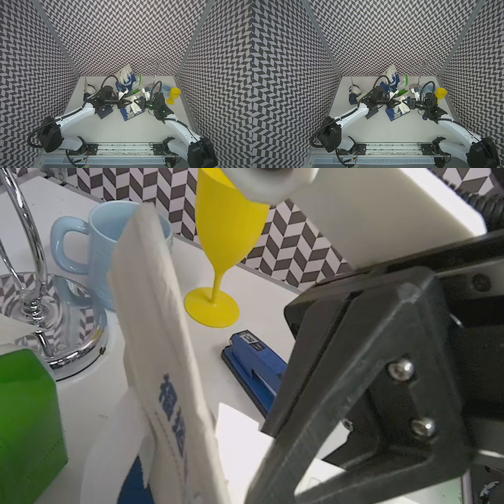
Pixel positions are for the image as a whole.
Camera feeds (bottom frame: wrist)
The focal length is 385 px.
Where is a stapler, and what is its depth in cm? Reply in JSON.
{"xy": [251, 366], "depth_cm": 43.8}
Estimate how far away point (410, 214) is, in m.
0.120
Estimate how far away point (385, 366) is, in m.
0.126
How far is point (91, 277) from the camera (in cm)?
46.4
